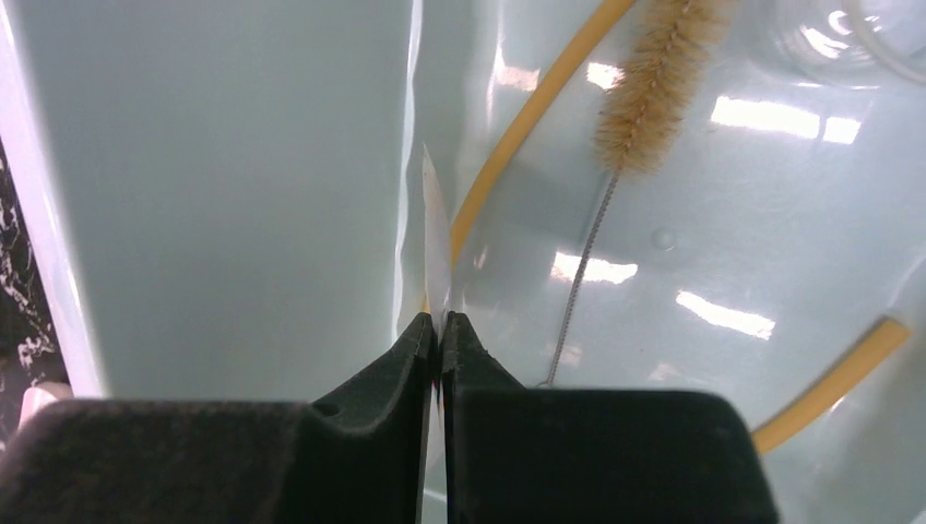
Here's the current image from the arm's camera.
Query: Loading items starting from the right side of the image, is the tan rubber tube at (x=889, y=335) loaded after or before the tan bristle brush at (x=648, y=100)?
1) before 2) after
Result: 1
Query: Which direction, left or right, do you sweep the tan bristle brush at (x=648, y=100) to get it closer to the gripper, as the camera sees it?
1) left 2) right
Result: 1
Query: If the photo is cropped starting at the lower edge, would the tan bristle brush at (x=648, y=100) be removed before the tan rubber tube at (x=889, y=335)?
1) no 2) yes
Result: 1
